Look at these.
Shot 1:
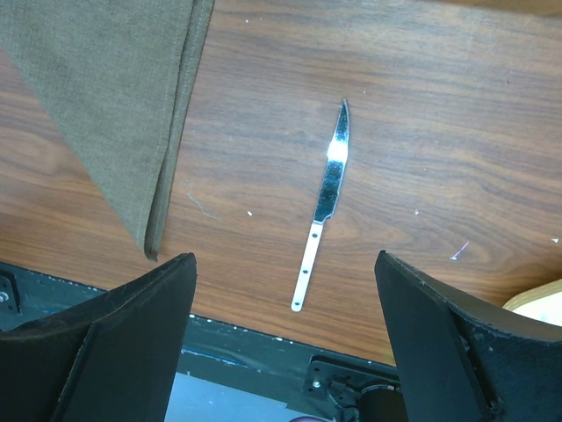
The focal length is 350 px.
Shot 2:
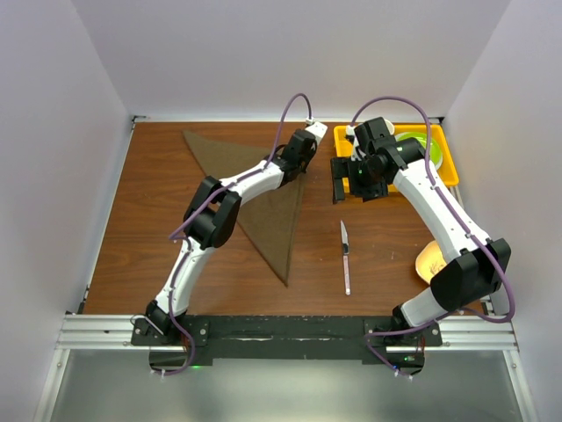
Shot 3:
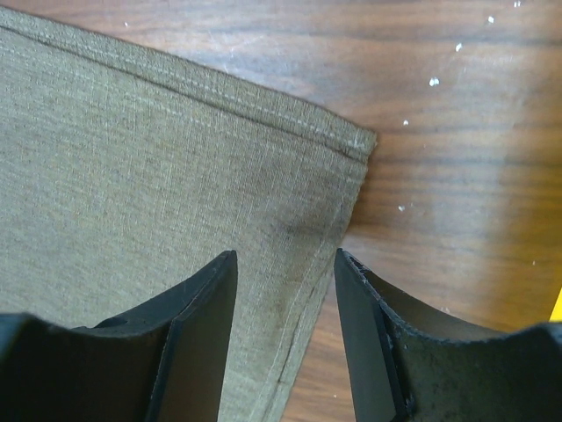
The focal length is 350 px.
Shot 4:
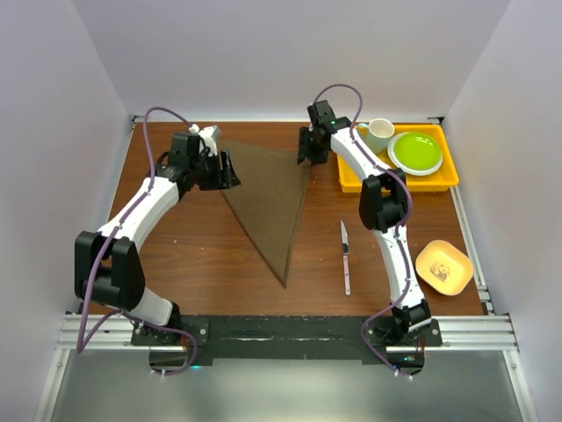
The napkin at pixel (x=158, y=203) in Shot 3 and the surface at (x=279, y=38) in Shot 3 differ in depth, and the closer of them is the surface at (x=279, y=38) in Shot 3.
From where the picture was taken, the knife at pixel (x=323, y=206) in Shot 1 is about 13 inches away.
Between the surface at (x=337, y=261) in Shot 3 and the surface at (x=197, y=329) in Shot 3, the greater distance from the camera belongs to the surface at (x=337, y=261) in Shot 3.
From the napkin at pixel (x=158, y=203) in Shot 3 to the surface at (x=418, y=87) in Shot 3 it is 6 inches.
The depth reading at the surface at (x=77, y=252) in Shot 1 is 17 inches.
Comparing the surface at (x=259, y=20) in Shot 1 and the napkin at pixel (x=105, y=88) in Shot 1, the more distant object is the napkin at pixel (x=105, y=88) in Shot 1.
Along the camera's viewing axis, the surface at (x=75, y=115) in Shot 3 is 7 inches out.
